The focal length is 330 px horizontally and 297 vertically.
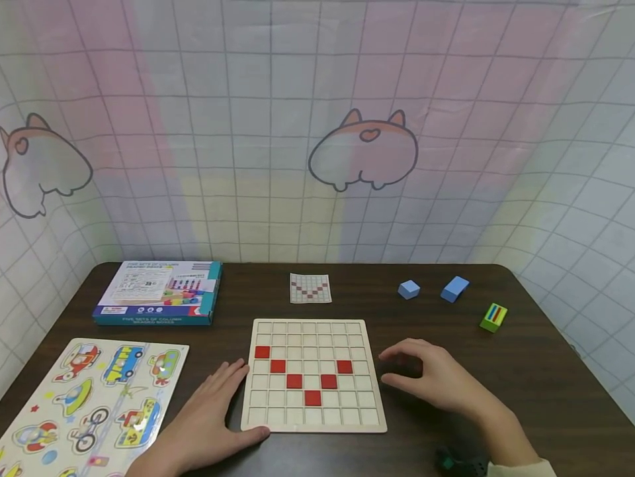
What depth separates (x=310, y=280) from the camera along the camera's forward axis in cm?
76.8

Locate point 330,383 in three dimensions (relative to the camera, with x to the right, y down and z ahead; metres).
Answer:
(0.021, 0.274, 0.563)

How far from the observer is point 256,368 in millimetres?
573

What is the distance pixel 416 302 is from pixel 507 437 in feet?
1.114

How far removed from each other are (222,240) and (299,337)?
12.12 inches

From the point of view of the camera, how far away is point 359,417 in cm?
52.3

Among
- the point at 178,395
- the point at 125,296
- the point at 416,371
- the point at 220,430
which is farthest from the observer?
the point at 125,296

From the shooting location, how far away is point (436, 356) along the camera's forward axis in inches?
20.01

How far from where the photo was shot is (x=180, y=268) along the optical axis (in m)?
0.730

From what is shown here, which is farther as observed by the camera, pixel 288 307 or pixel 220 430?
pixel 288 307

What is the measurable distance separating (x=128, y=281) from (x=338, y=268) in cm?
47.6

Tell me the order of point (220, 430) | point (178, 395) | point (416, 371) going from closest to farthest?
point (220, 430) → point (178, 395) → point (416, 371)

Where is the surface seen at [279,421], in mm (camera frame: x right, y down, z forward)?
(-59, 314, 507)

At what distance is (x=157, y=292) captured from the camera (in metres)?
0.664

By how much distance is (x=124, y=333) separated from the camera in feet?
2.007

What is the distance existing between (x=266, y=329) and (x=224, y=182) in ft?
1.102

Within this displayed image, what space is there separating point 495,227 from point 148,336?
2.573 feet

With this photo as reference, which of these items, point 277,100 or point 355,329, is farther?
point 355,329

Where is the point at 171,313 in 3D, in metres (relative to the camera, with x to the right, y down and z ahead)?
(-0.288, 0.165, 0.629)

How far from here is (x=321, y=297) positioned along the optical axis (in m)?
0.735

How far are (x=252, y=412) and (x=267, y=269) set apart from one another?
349mm

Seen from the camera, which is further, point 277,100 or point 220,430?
point 277,100

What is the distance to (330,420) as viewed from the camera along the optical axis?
51.5cm
